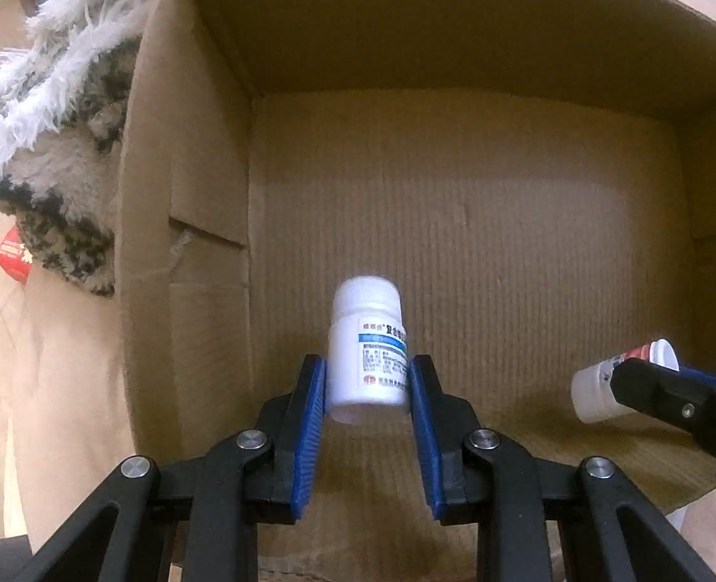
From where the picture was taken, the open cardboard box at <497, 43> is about 13.0 cm away.
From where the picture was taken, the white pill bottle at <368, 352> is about 11.2 cm away.
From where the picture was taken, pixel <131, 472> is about 6.5 cm away.
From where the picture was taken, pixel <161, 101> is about 9.0 cm away.
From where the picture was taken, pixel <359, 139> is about 18.0 cm away.
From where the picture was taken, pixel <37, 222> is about 16.9 cm away.
